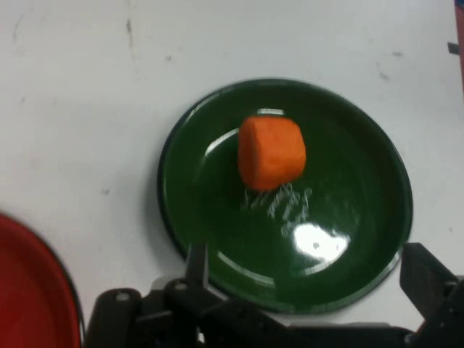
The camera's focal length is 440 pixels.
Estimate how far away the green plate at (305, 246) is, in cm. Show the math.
Actual span ≈ 22.1 cm
Edge pixels: (163, 150), (406, 240)
Span in pixels = √((406 - 163)² + (240 - 150)²) = 259 px
Distance = focal length · actual span / span in pixels = 440 · 22.1 / 259 = 37.5 cm
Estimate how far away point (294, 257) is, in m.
0.373
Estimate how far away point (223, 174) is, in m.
0.401
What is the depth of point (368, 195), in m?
0.407
